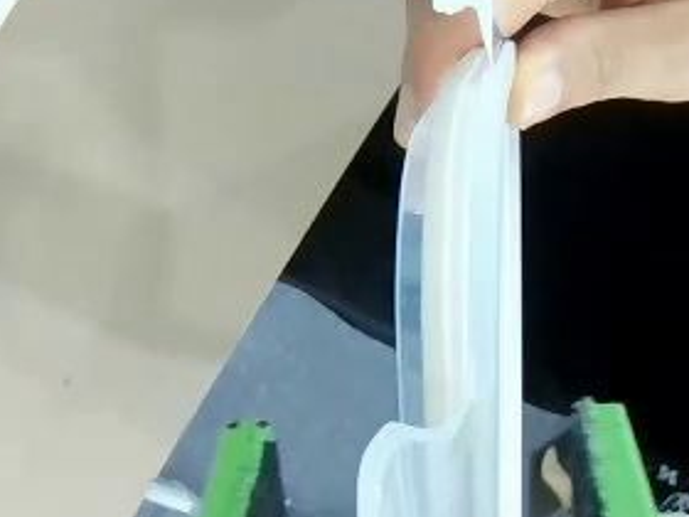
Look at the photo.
Relative to the camera, point 222,131 sits at a depth of fifty-four centimetres.
The camera sees point 294,343 at a depth of one hundred eighty-one centimetres.
Point 212,355 appears at a camera distance of fifty-nine centimetres.
